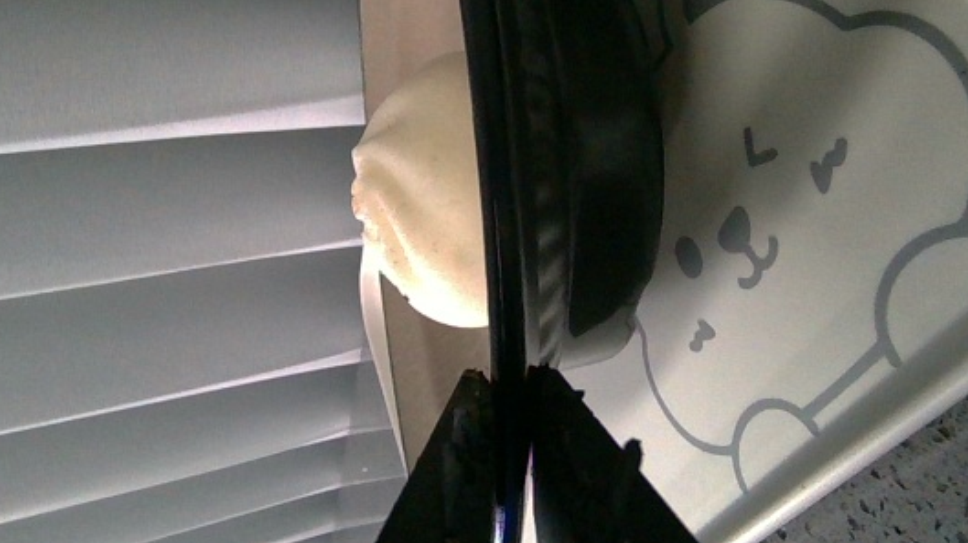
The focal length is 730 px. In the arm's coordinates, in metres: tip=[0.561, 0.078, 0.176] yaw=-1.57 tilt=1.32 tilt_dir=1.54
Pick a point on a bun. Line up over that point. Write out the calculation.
Bun: at (421, 211)
Spot straight below the gripper: (896, 325)
Gap right in the picture ~ -0.064 m
Gap up in the picture ~ -0.005 m (measured parallel to the ground, though from here the point appears above the landing spot)
Picture right, in the arm's axes = (cos(yaw), sin(yaw)) = (cos(-1.57), sin(-1.57)) = (0.001, -1.000)
Picture up, in the arm's axes = (-sin(yaw), cos(yaw)) = (1.000, 0.001)
Move = gap right * picture right + gap up * picture up = -0.064 * (0.001, -1.000) + (-0.005) * (1.000, 0.001) = (-0.005, 0.064) m
Target = tip + move = (0.561, 0.078) + (-0.005, 0.064) = (0.556, 0.142) m
Distance to move = sqrt((-0.005)**2 + 0.064**2) = 0.064 m
Lined up before the move (within 0.02 m)? 0.064 >= 0.02, so no
